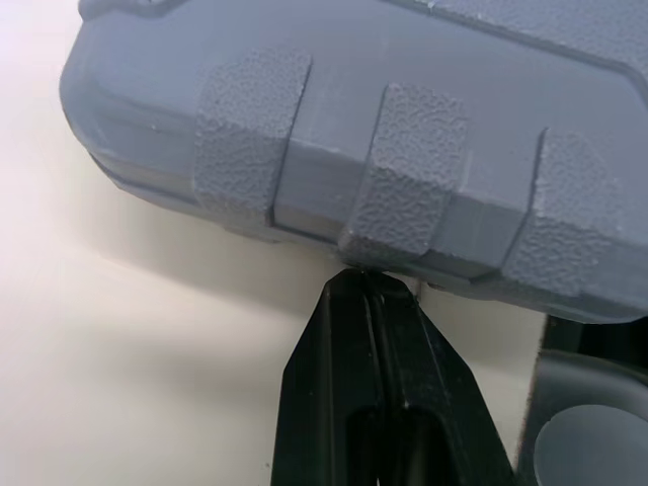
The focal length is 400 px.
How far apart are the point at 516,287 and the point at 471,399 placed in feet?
0.064

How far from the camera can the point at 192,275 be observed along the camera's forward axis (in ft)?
0.320

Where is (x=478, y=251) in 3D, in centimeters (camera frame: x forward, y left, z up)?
(6.1, -2.3, -0.1)

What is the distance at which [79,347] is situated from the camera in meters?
0.093

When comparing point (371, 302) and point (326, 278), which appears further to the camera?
point (326, 278)

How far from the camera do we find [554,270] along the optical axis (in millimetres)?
61

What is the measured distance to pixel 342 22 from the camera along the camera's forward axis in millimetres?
60

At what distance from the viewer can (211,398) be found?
93mm

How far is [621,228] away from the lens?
0.058 meters

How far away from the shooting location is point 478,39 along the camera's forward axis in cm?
6.2

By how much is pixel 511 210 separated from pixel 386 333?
2.8 cm

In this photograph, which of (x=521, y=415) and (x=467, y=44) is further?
(x=521, y=415)

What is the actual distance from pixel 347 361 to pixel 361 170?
2.9 centimetres

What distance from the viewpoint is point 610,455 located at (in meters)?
0.165

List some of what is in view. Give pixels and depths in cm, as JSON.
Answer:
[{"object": "case", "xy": [405, 120], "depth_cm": 5.8}]

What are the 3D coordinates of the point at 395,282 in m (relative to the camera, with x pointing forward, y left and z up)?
(0.080, -0.014, -0.008)

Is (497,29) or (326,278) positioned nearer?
(497,29)
